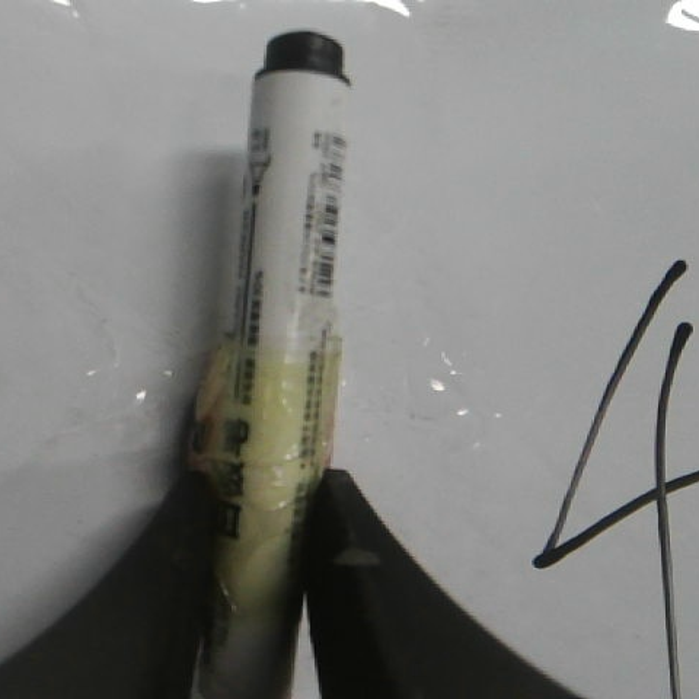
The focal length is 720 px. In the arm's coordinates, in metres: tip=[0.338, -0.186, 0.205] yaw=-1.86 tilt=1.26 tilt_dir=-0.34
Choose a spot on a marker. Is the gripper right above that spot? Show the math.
Marker: pixel (293, 219)
Where the gripper would land: (262, 524)
Gap right in the picture ≈ -0.007 m (measured in the arm's xy plane; from this camera angle, the point appears right of the landing spot)
Gap up in the picture ≈ 0.016 m
Picture right, in the arm's axes = (cos(yaw), sin(yaw)) = (cos(-1.86), sin(-1.86)) = (-0.285, -0.958)
Picture up, in the arm's axes = (-sin(yaw), cos(yaw)) = (0.958, -0.285)
Move = gap right * picture right + gap up * picture up = -0.007 * (-0.285, -0.958) + 0.016 * (0.958, -0.285) = (0.017, 0.002) m
Goal = tip + move = (0.338, -0.186) + (0.017, 0.002) = (0.355, -0.184) m
Distance to move = sqrt(0.017^2 + 0.002^2) = 0.017 m
Lined up (within 0.02 m)? 0.017 < 0.02, so yes
